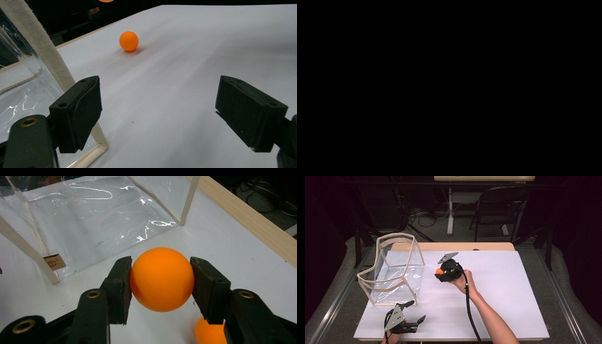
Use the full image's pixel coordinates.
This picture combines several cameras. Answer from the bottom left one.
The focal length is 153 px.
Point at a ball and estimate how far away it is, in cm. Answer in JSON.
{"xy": [162, 278], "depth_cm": 6.8}
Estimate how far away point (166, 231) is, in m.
0.289
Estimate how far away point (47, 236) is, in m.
0.268
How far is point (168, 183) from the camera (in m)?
0.362
